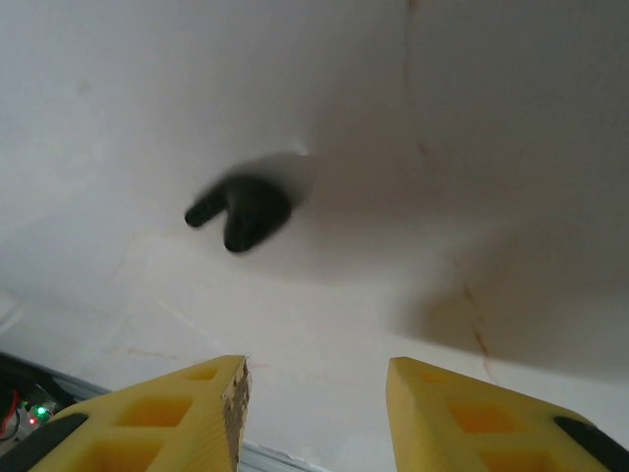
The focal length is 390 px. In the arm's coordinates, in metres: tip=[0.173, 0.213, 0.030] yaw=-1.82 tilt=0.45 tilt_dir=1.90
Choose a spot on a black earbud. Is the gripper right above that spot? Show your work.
Black earbud: pixel (240, 210)
Going straight down, the gripper lands at: (342, 319)
Gap right in the image ≈ -0.021 m
Gap up in the image ≈ 0.038 m
Image right, in the arm's axes = (cos(yaw), sin(yaw)) = (cos(-1.82), sin(-1.82)) = (-0.247, -0.969)
Image up, in the arm's axes = (-sin(yaw), cos(yaw)) = (0.969, -0.247)
Move = gap right * image right + gap up * image up = -0.021 * (-0.247, -0.969) + 0.038 * (0.969, -0.247) = (0.042, 0.011) m
New position = tip + move = (0.173, 0.213) + (0.042, 0.011) = (0.215, 0.224) m
Length of the move = sqrt(0.042^2 + 0.011^2) = 0.043 m
Lined up (within 0.02 m)? 0.043 >= 0.02, so no
